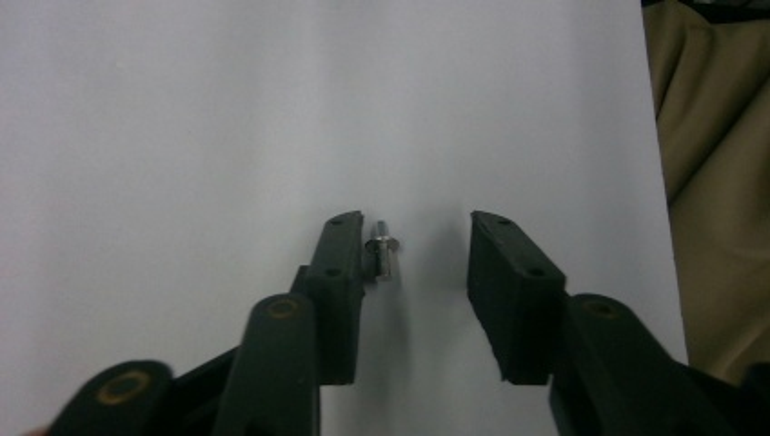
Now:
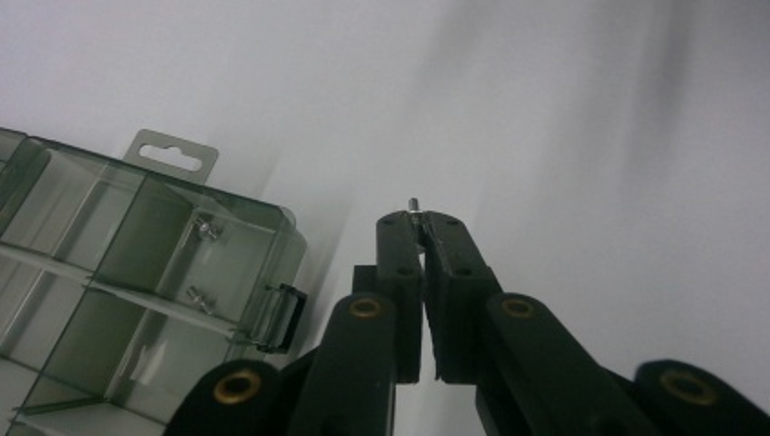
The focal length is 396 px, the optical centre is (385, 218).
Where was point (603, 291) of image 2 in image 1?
hidden
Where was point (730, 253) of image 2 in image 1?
[502, 182]
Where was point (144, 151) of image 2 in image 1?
out of view
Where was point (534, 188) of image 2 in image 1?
[202, 170]
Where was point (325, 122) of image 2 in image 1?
out of view
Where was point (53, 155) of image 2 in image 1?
out of view
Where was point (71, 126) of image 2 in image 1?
out of view
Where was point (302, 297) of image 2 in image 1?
out of view
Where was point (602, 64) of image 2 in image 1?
out of view
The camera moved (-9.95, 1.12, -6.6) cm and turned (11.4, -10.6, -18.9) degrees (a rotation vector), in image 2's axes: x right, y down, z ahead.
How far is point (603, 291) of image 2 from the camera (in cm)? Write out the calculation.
In image 1: hidden, so can't triangulate
Estimated depth ≈ 17.1 cm
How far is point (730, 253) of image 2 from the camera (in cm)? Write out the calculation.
In image 1: (502, 182)
Lens distortion: small
With the camera's turn undone = (502, 182) rotated by (-11.4, 10.6, 18.9) degrees = (581, 317)
Parallax in x = 581 − 730 = -149 px
Pixels from centre = 581 − 385 = 196 px
Depth = (focal length × move right − pixels from centre × move ahead) / parallax = (396 × (-9.95) − 196 × (-6.6)) / (-149) = (-3940.2 − (-1293.6)) / (-149) = -2646.6 / (-149) = 17.8 cm
